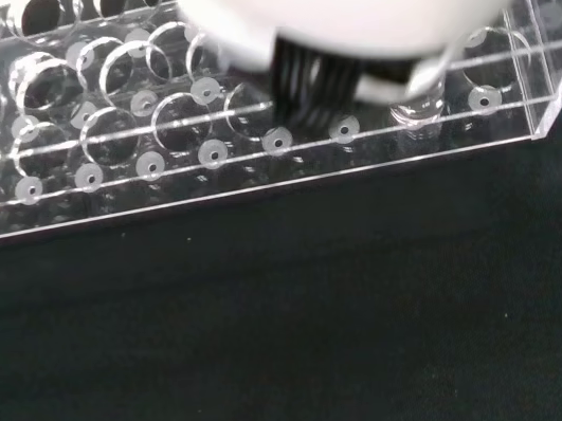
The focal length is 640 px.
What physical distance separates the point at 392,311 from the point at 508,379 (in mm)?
41

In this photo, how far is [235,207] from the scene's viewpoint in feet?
0.767

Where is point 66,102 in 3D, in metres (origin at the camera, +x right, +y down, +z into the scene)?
(-0.080, -0.041, 0.244)

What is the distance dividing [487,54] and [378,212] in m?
0.063

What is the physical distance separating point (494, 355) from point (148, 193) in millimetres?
133

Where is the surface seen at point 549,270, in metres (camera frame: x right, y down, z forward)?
(0.086, 0.019, 0.207)

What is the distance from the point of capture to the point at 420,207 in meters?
0.220

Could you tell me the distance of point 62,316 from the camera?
9.31 inches

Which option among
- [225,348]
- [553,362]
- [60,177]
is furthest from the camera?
[60,177]

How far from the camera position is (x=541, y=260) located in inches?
8.21

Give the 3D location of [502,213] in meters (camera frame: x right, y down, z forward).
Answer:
(0.073, 0.001, 0.215)

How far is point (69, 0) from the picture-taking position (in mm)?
251

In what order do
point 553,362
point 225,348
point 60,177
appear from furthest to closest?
1. point 60,177
2. point 225,348
3. point 553,362

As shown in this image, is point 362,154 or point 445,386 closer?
point 445,386

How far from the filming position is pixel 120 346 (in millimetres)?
229

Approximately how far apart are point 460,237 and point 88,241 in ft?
0.440

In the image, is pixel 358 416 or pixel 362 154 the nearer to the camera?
pixel 358 416

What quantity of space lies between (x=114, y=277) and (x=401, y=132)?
0.378 feet

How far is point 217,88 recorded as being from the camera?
0.235 m

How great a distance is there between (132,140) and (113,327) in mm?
68

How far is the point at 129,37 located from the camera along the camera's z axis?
244 millimetres

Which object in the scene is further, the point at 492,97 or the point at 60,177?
the point at 60,177

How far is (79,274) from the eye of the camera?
23.9 centimetres
